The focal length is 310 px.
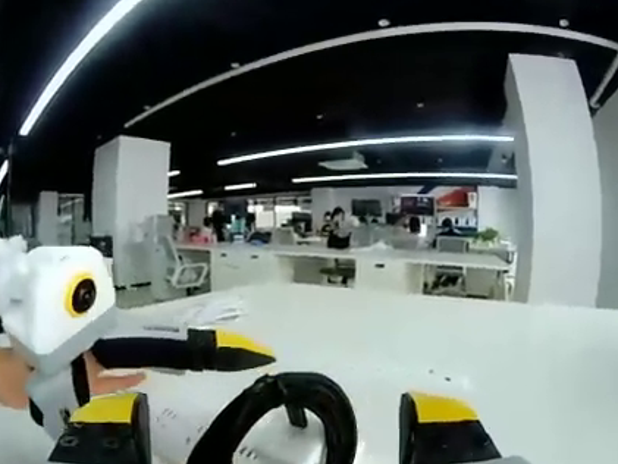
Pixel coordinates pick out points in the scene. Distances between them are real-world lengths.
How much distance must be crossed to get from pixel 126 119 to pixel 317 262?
11.594 feet

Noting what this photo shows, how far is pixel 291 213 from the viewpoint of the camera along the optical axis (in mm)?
5051

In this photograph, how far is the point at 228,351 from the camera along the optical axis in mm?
222

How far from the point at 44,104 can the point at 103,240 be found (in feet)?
7.545

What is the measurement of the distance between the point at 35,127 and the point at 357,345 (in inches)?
215.09

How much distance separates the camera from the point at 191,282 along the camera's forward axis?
3085 millimetres

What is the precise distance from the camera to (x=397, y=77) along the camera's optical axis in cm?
314.2

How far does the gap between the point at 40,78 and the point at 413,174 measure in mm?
5582

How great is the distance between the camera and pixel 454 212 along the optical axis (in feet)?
16.489

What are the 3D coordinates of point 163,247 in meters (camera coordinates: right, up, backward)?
(-1.745, -0.162, -3.453)

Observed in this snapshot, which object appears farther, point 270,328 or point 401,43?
point 401,43

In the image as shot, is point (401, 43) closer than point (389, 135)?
Yes

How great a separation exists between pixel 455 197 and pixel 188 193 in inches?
187.95

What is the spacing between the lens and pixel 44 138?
3.746 metres

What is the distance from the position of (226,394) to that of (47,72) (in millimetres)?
3783

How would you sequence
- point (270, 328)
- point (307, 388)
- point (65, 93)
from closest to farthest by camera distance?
point (307, 388) → point (270, 328) → point (65, 93)

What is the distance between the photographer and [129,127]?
13.731 feet

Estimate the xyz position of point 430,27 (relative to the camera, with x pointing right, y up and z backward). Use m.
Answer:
(1.086, 1.773, -2.091)

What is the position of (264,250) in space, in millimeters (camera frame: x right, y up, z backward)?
(-427, -177, -2991)

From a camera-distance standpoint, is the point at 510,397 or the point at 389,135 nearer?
the point at 510,397

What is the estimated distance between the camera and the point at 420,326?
1.948 ft

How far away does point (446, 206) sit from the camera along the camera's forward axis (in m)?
5.069

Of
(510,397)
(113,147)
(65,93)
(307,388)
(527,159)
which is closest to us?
(307,388)
